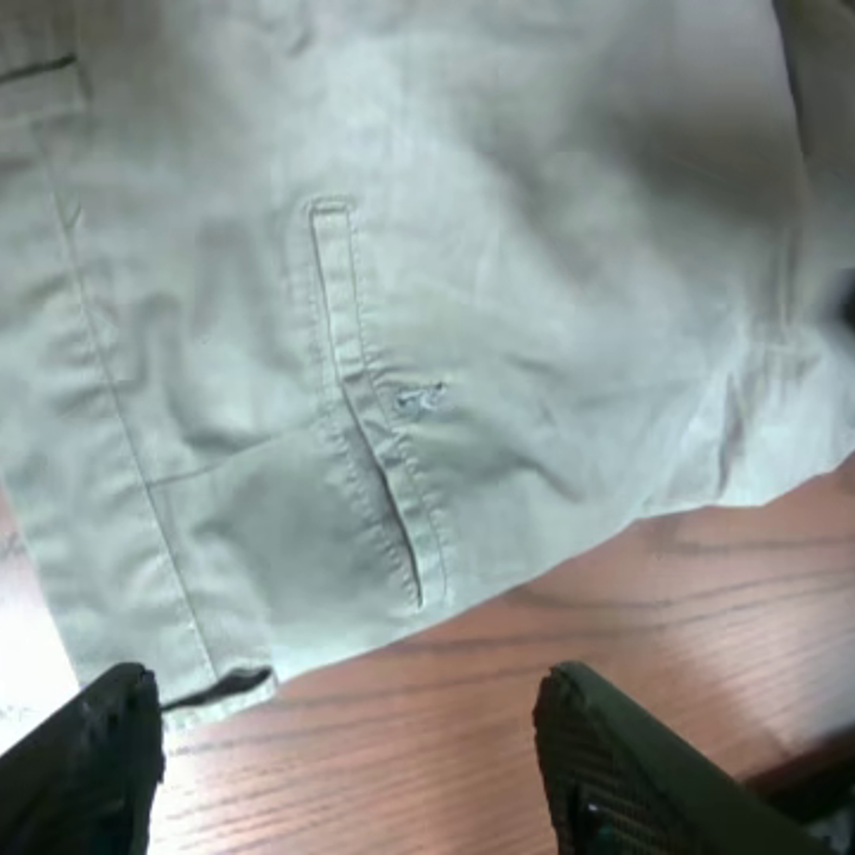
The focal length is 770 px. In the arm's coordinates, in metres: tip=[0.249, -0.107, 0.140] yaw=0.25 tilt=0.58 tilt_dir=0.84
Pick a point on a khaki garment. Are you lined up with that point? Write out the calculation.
Khaki garment: pixel (385, 262)
Going straight down, the gripper lands at: (104, 477)
Error right in the picture ≈ 0.088 m
Error up in the picture ≈ 0.063 m
Picture right, in the arm's axes = (cos(yaw), sin(yaw)) = (cos(0.25), sin(0.25)) = (0.969, 0.247)
Picture up, in the arm's axes = (-sin(yaw), cos(yaw)) = (-0.247, 0.969)
Move = error right · picture right + error up · picture up = 0.088 · (0.969, 0.247) + 0.063 · (-0.247, 0.969) = (0.070, 0.083) m
Target = tip + move = (0.249, -0.107) + (0.070, 0.083) = (0.319, -0.024) m
Length of the move = √(0.070² + 0.083²) = 0.109 m
Lined up (within 0.02 m)? 0.109 ≥ 0.02, so no
